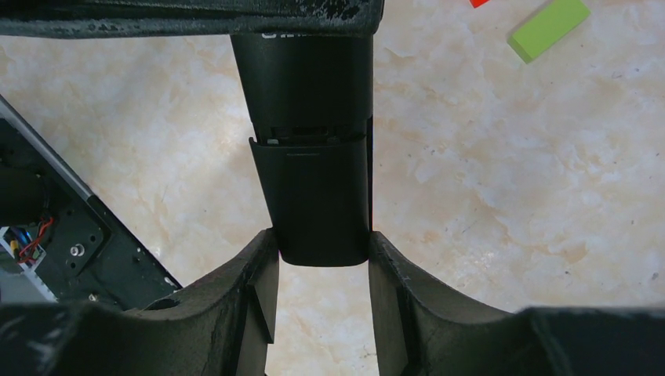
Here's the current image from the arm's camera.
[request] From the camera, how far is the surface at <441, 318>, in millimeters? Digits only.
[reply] 56
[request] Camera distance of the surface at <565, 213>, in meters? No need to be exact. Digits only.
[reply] 0.27
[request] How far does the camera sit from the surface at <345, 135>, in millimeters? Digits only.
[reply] 113
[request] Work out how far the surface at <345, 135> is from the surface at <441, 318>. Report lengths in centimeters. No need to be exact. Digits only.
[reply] 7
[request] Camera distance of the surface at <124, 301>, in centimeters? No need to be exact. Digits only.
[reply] 36
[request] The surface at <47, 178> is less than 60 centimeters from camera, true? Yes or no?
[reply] Yes
